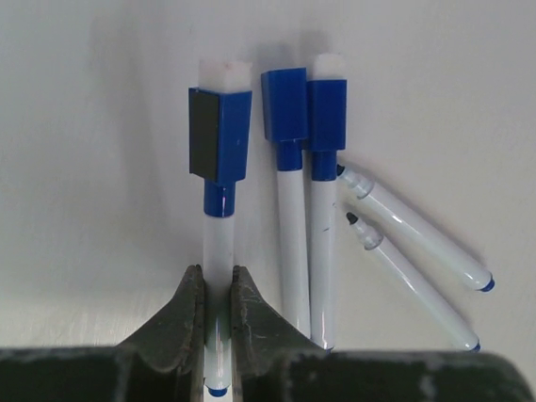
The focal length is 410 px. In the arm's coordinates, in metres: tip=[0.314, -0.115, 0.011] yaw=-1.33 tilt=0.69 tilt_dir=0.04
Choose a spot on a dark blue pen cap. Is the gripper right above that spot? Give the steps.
Dark blue pen cap: at (282, 82)
Going straight down, the gripper lands at: (218, 273)
Gap right in the picture: about 0.020 m
Gap up in the picture: about 0.067 m
Picture right, in the arm's axes = (cos(yaw), sin(yaw)) = (cos(-1.33), sin(-1.33)) = (0.238, -0.971)
Picture up, in the arm's axes = (-sin(yaw), cos(yaw)) = (0.971, 0.238)
Move = gap right * picture right + gap up * picture up = 0.020 * (0.238, -0.971) + 0.067 * (0.971, 0.238) = (0.070, -0.003) m
New position = tip + move = (0.314, -0.115) + (0.070, -0.003) = (0.384, -0.118) m
Length of the move = sqrt(0.070^2 + (-0.003)^2) = 0.070 m
Lined up (within 0.02 m)? 0.070 >= 0.02, so no
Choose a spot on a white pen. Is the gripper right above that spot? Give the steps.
White pen: at (376, 201)
Going straight down, the gripper lands at: (218, 273)
Gap right in the picture: about 0.061 m
Gap up in the picture: about 0.025 m
Picture right, in the arm's axes = (cos(yaw), sin(yaw)) = (cos(-1.33), sin(-1.33)) = (0.238, -0.971)
Picture up, in the arm's axes = (-sin(yaw), cos(yaw)) = (0.971, 0.238)
Move = gap right * picture right + gap up * picture up = 0.061 * (0.238, -0.971) + 0.025 * (0.971, 0.238) = (0.039, -0.053) m
New position = tip + move = (0.314, -0.115) + (0.039, -0.053) = (0.353, -0.168) m
Length of the move = sqrt(0.039^2 + (-0.053)^2) = 0.066 m
Lined up (within 0.02 m)? 0.066 >= 0.02, so no
